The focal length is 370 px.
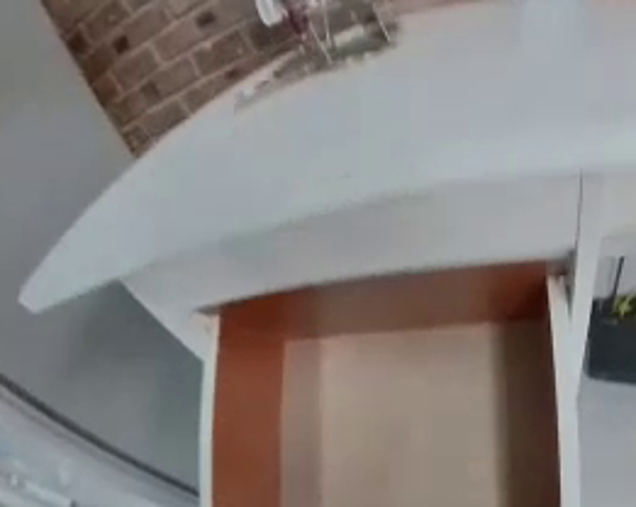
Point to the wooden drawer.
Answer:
[242,459]

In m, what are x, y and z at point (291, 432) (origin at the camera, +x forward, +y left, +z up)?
(0.351, 0.035, -0.176)

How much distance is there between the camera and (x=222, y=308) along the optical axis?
1.062 feet

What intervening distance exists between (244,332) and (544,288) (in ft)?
0.87

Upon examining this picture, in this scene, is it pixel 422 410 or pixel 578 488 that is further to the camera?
pixel 422 410

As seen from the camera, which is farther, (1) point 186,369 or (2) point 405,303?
(1) point 186,369

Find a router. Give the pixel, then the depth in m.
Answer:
(634,344), 0.597 m

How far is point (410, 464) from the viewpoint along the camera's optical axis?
282 mm

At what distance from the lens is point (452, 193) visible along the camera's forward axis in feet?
0.57

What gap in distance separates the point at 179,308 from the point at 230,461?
0.13 m

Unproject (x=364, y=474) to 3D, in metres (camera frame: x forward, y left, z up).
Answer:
(0.298, -0.033, -0.199)

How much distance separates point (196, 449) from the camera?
0.72 meters

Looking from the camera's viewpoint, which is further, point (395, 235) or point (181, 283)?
point (181, 283)

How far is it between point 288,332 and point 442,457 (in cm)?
19.3

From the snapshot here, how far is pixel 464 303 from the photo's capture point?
0.909 ft

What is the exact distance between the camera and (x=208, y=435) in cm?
28.9

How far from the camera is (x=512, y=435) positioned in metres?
0.25

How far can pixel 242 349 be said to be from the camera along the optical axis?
0.35 m
